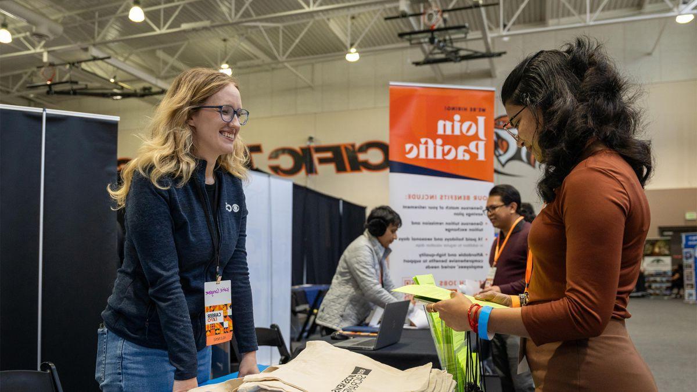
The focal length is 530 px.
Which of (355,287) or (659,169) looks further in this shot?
(659,169)

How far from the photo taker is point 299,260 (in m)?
6.91

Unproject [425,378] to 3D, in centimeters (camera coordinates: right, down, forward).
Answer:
(15, 36, 103)

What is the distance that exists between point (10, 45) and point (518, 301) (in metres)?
13.5

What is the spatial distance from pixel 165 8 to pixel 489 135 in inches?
349

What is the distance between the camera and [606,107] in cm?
102

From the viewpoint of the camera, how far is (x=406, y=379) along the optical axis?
1.05 meters

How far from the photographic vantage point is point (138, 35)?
32.0 feet

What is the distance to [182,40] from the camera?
11250 millimetres

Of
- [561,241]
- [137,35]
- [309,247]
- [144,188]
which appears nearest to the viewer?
[561,241]

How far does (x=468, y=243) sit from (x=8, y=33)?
825 cm

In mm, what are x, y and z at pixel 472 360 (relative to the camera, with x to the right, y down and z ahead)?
(325, 430, 1376)

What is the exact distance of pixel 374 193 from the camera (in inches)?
507

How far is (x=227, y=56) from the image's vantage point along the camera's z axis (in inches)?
506

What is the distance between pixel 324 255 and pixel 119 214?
4858mm

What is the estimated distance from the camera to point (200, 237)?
1.27 m

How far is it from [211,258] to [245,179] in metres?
0.31

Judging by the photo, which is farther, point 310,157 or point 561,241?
point 310,157

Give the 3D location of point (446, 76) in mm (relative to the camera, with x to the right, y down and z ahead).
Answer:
(2341, -2862, 12570)

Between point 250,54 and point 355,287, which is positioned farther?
point 250,54

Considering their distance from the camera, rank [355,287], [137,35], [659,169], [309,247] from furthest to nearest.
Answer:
[659,169] > [137,35] > [309,247] > [355,287]

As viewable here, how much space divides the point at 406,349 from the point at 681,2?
31.4 ft

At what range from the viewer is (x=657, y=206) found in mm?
12602
